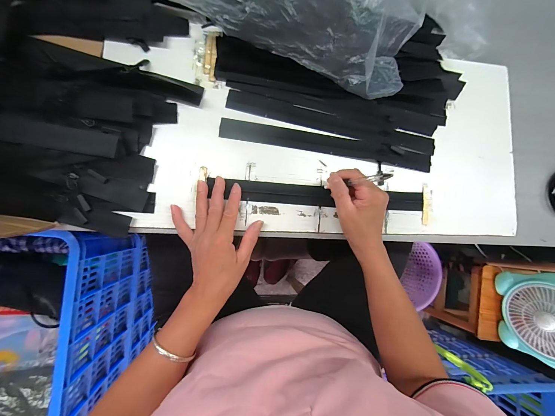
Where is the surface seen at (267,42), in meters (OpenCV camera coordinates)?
(-0.014, -0.233, 0.356)

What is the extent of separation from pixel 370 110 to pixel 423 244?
730mm

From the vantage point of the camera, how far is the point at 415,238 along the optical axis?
0.43 m

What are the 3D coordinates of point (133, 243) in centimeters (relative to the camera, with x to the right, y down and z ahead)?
(-42.5, 10.5, 74.7)

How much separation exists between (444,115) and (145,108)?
48.4 centimetres

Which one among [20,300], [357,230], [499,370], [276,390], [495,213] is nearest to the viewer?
[276,390]

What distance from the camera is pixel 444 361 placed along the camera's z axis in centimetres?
80.6

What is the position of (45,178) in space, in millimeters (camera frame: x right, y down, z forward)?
(-302, -38, 330)

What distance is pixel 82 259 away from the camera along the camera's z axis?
498 millimetres

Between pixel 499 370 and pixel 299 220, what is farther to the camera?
pixel 499 370

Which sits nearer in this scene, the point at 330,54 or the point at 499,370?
the point at 330,54

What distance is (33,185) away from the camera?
33.2 centimetres

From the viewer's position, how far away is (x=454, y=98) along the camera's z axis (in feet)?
1.46

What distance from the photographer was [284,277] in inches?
43.87

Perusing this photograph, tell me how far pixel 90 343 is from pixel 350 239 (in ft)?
2.02

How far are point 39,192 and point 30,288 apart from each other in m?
0.43

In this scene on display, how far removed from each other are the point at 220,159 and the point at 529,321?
35.92 inches

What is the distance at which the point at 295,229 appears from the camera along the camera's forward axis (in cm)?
39.7

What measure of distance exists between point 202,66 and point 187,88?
0.04m

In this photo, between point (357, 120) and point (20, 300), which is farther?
point (20, 300)

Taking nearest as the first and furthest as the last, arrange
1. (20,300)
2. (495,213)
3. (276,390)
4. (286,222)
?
1. (276,390)
2. (286,222)
3. (495,213)
4. (20,300)

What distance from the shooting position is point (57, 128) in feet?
1.09

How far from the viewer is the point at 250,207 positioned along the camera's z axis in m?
0.39
